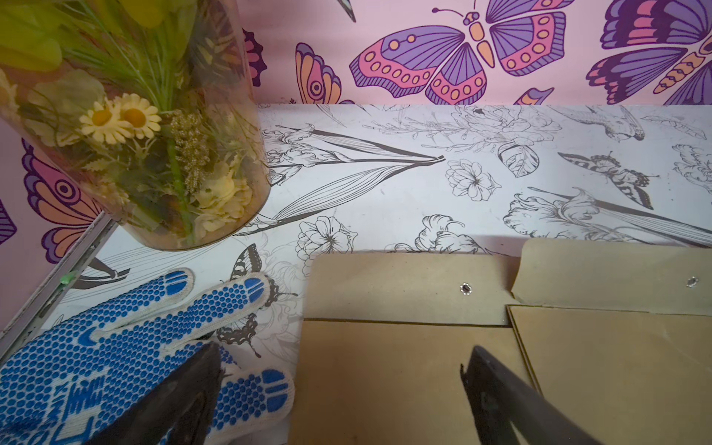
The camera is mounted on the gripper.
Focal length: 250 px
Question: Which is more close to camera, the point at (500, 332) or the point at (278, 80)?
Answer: The point at (500, 332).

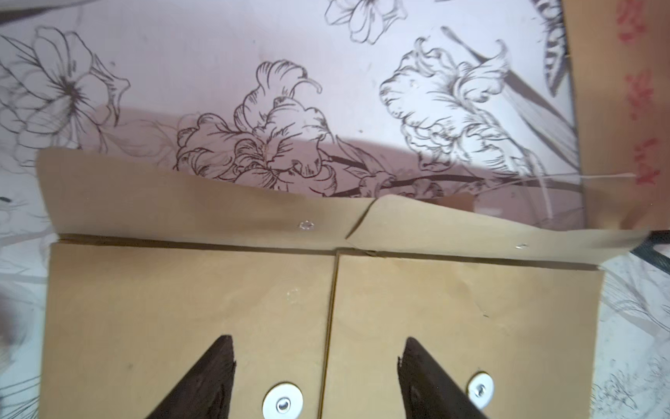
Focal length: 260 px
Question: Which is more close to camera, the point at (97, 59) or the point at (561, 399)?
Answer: The point at (97, 59).

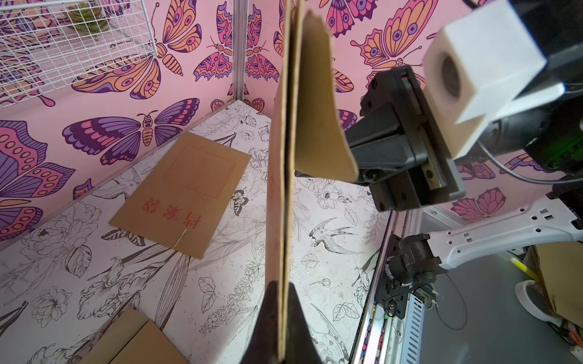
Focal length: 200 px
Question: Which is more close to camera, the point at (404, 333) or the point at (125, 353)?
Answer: The point at (125, 353).

